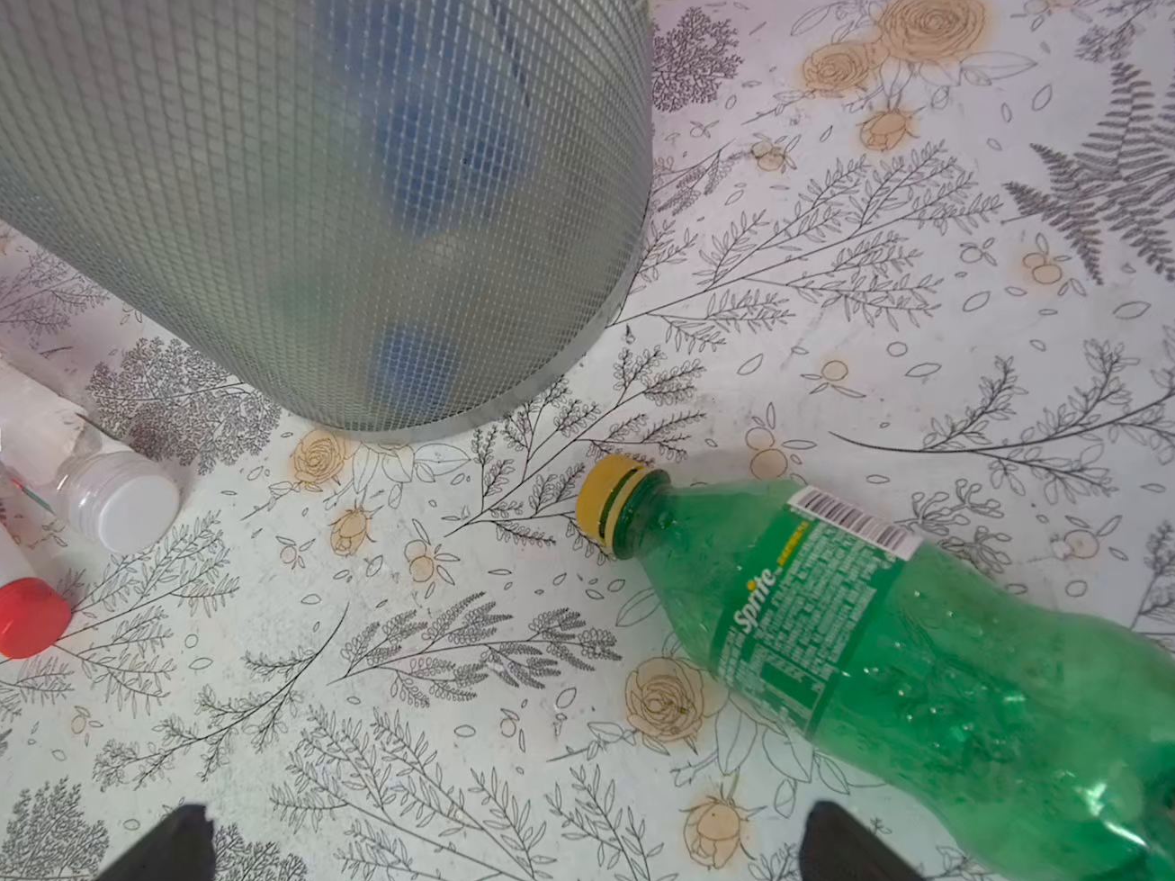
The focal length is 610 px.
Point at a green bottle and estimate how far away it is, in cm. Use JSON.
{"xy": [916, 661], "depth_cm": 14.0}
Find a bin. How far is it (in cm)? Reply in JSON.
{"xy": [261, 157], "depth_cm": 13.5}
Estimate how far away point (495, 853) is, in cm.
20.9
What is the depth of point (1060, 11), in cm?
24.8
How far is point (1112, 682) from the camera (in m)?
0.128
